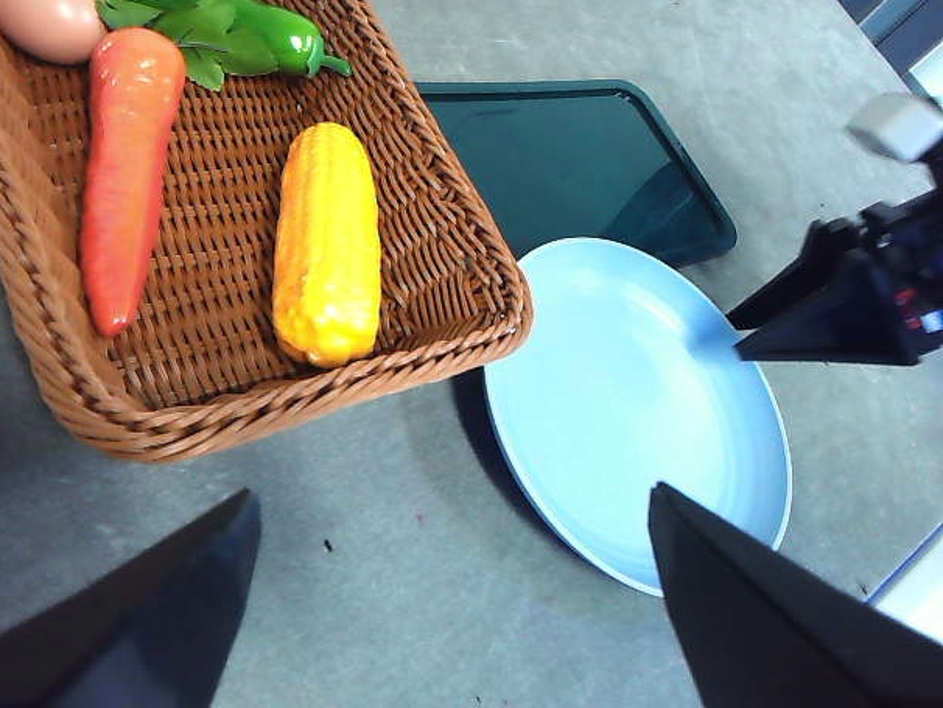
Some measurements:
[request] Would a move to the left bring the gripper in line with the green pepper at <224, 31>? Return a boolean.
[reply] true
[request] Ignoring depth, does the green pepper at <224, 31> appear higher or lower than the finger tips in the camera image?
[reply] higher
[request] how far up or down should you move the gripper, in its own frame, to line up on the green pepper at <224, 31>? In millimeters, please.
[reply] 88 millimeters up
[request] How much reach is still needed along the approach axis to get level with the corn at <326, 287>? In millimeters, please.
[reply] around 165 millimeters
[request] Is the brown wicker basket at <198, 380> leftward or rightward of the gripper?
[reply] left
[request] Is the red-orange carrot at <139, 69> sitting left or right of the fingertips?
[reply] left
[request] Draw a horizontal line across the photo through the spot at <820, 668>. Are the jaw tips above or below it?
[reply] above
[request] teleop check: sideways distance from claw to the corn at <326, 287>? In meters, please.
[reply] 0.053 meters left
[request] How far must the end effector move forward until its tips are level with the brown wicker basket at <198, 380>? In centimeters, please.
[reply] around 15.6 centimeters
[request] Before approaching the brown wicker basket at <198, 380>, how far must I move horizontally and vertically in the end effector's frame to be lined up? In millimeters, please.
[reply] 105 millimeters left; 46 millimeters down
